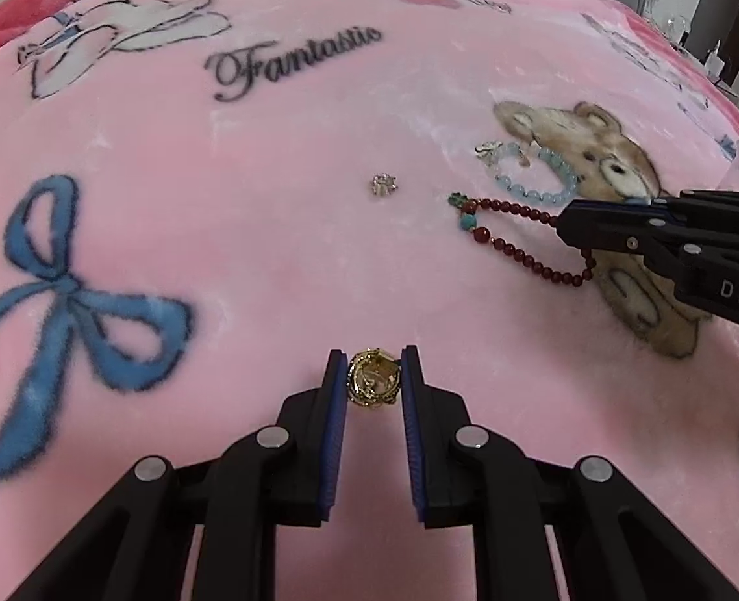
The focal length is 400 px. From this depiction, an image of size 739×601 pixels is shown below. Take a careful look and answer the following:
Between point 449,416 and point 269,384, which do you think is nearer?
point 449,416

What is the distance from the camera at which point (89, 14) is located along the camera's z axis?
27.2 centimetres

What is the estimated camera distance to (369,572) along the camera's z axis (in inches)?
3.98

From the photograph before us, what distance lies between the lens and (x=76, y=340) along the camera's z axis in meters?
0.120

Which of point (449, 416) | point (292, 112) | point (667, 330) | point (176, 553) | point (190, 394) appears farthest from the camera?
point (292, 112)

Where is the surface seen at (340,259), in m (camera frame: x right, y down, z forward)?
(-0.012, -0.017, 0.169)

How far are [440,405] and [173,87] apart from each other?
0.249 m

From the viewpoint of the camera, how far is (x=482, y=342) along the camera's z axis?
0.156 meters

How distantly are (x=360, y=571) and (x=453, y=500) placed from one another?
0.191 ft

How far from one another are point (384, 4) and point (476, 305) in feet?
1.184

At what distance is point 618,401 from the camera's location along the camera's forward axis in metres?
0.141

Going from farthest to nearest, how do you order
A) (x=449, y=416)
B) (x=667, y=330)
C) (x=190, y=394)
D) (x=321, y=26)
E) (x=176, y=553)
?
(x=321, y=26), (x=667, y=330), (x=190, y=394), (x=449, y=416), (x=176, y=553)

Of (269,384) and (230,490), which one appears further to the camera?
(269,384)

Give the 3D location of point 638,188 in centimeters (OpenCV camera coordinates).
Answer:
(19.1, -7.6, 22.7)

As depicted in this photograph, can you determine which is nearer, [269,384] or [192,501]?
[192,501]

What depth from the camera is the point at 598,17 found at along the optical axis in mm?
521

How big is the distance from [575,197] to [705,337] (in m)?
0.118

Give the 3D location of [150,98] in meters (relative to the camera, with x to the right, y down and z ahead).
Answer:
(-0.141, -0.125, 0.203)

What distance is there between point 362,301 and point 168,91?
191 mm

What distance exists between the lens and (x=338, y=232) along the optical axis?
0.177m

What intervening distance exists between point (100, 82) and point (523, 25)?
460 millimetres

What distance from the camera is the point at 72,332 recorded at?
0.396ft

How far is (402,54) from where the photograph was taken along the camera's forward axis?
10.93 inches
